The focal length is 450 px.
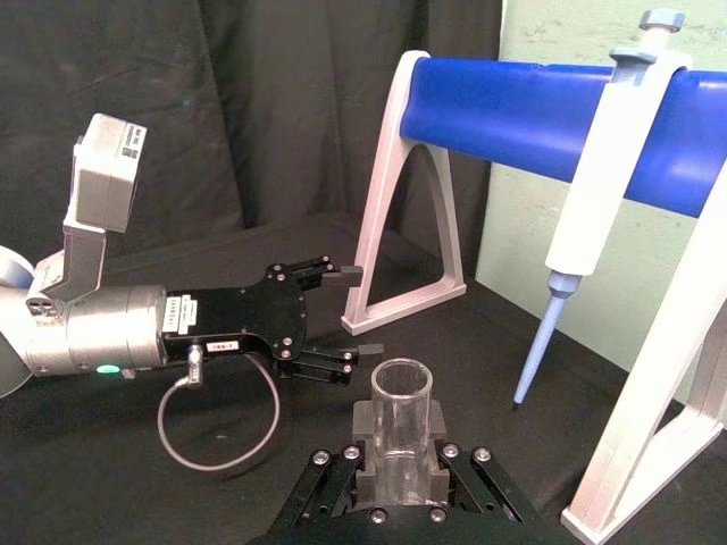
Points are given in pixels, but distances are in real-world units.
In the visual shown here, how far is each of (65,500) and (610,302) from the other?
2.622 feet

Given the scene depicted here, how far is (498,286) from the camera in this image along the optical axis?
3.337 feet

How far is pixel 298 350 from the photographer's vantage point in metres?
0.303

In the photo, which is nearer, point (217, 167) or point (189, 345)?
point (189, 345)

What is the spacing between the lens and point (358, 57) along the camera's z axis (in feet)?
2.367

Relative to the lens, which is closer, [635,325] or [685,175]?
[685,175]

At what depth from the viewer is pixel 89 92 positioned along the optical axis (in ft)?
1.890

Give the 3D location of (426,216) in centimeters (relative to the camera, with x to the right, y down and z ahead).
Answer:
(12.9, -11.6, 90.7)

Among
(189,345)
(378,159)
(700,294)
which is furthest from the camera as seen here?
(378,159)

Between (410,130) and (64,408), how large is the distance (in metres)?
0.405

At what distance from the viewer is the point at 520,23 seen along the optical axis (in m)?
0.757

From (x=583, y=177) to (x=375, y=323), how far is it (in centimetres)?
30.5

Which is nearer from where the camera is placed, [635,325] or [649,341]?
[649,341]

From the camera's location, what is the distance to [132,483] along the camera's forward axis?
13.22 inches

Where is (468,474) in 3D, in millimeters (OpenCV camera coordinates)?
(31, 58, 129)

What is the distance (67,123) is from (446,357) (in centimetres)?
56.6

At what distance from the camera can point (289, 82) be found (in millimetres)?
702

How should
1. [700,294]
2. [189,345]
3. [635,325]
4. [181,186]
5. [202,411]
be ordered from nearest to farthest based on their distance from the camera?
[700,294] → [189,345] → [202,411] → [181,186] → [635,325]

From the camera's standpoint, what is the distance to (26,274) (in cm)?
31.2

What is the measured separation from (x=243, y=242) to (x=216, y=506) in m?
0.467

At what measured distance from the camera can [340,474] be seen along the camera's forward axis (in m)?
0.129

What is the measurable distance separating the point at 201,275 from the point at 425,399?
1.834 feet

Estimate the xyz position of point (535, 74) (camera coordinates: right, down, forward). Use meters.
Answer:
(0.118, -0.136, 0.303)
